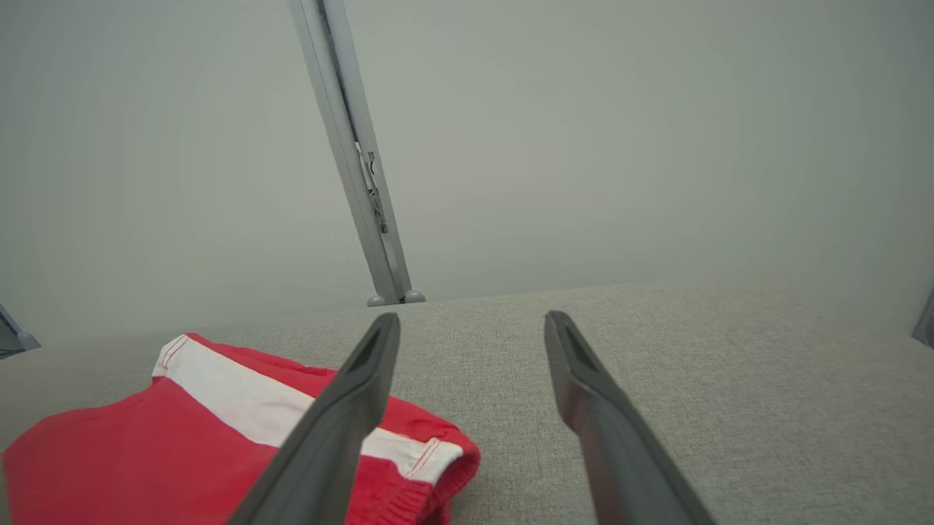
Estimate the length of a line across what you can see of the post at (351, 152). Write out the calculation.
Physical size ≈ 7.7 cm
Edge pixels: (333, 157), (377, 145)
Size in the image = sqrt((377 - 333)^2 + (157 - 145)^2) = 46 px
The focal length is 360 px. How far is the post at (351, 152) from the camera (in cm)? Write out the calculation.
Distance = focal length * physical size / size in the image = 360 * 7.7 / 46 = 60.3 cm
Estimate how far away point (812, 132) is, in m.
0.506
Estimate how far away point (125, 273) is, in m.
0.759
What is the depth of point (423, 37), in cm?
51.8
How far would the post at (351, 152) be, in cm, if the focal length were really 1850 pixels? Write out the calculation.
Distance = focal length * physical size / size in the image = 1850 * 7.7 / 46 = 309.7 cm
